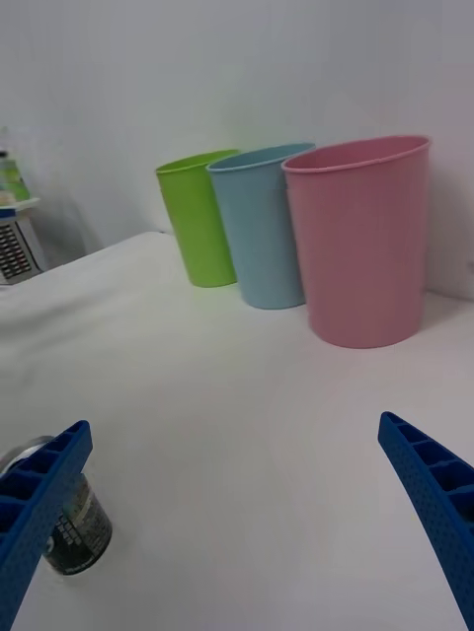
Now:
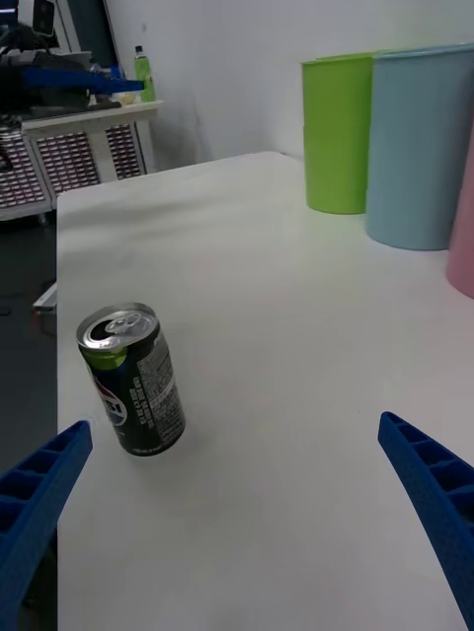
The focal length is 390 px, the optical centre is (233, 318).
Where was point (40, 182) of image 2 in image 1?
out of view
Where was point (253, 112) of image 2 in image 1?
[127, 200]
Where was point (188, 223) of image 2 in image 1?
[83, 323]
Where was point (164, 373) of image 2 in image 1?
[80, 491]
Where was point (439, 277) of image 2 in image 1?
[304, 330]
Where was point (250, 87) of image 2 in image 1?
[119, 179]
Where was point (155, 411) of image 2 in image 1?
[80, 528]
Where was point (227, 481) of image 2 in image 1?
[157, 570]
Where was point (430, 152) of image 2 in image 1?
[270, 234]
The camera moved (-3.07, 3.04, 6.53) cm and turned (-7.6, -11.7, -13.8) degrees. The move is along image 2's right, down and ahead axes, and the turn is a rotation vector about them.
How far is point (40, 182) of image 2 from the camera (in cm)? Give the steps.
Same point in image 1: out of view, so can't triangulate
Depth by eye: about 333.0 cm
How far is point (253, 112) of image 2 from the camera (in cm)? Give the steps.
Same point in image 1: (127, 200)
Lens distortion: small
With the camera's turn undone = (127, 200) rotated by (7.6, 11.7, 13.8) degrees = (243, 132)
Parallax in y = 132 - 112 = 20 px
Pixels from centre = 132 - 318 = -186 px
Depth = (focal length * move down - pixels from centre * move ahead) / parallax = (390 * 3.04 - (-186) * 6.53) / 20 = (1185.6 - (-1214.58)) / 20 = 2400.18 / 20 = 120.0 cm
